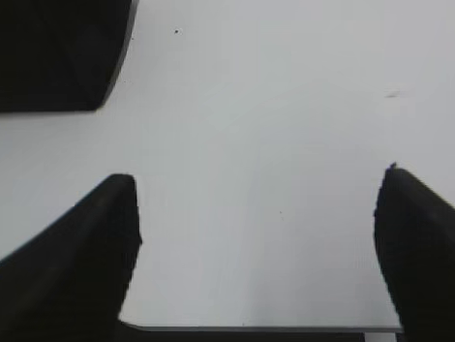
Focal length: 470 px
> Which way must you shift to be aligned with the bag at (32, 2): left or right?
left
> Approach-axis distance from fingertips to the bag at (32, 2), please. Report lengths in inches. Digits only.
9.6
